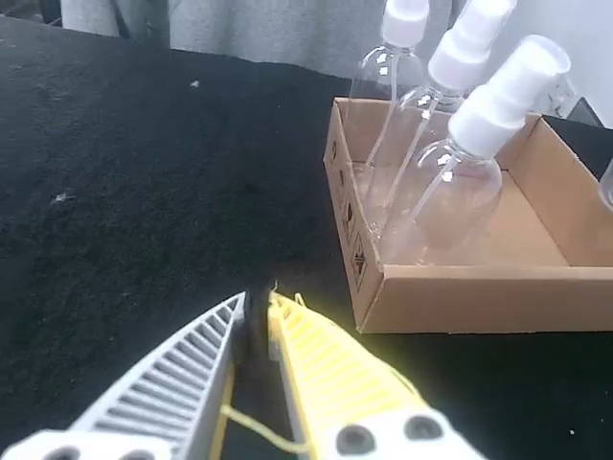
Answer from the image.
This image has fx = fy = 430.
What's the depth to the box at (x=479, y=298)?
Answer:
About 214 millimeters
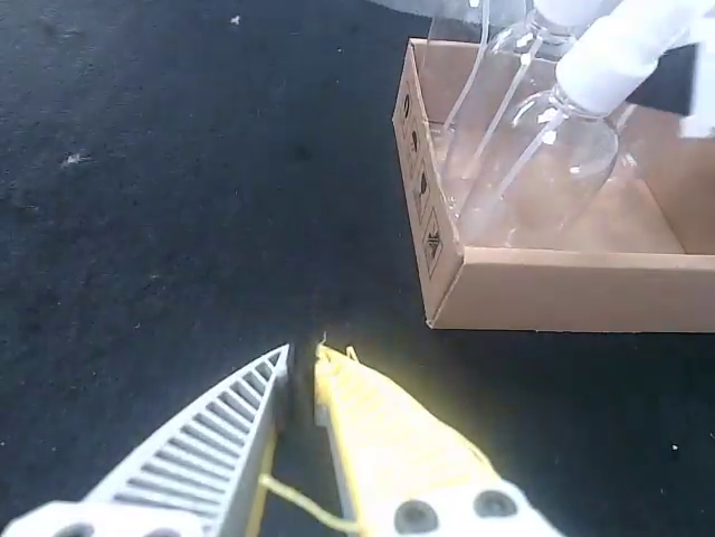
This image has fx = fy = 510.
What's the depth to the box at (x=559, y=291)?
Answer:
About 208 millimeters
